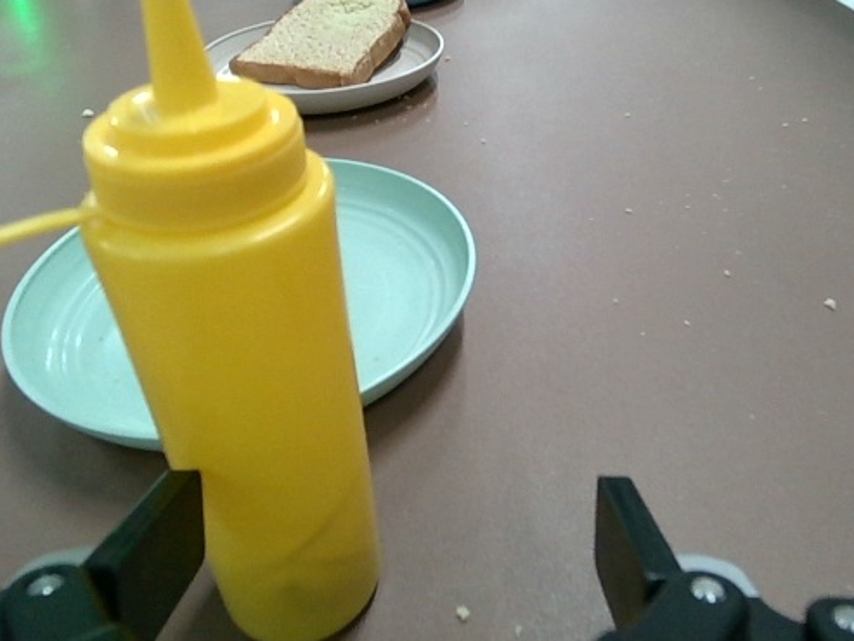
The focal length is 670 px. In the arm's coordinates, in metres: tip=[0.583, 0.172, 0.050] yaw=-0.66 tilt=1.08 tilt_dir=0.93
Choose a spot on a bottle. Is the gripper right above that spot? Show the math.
Bottle: at (208, 226)
Spot straight below the gripper: (420, 606)
Offset right in the image: about -0.026 m
Offset up in the image: about -0.007 m (measured in the arm's xy plane; from this camera angle, the point appears above the landing spot)
Image right, in the arm's axes = (cos(yaw), sin(yaw)) = (cos(-0.66), sin(-0.66)) = (0.790, -0.613)
Image up, in the arm's axes = (-sin(yaw), cos(yaw)) = (0.613, 0.790)
Move = offset right * image right + offset up * image up = -0.026 * (0.790, -0.613) + (-0.007) * (0.613, 0.790) = (-0.025, 0.010) m
Target = tip + move = (0.583, 0.172) + (-0.025, 0.010) = (0.558, 0.182) m
Length of the move = sqrt((-0.025)^2 + 0.010^2) = 0.027 m
Lined up (within 0.02 m)? 0.027 >= 0.02, so no
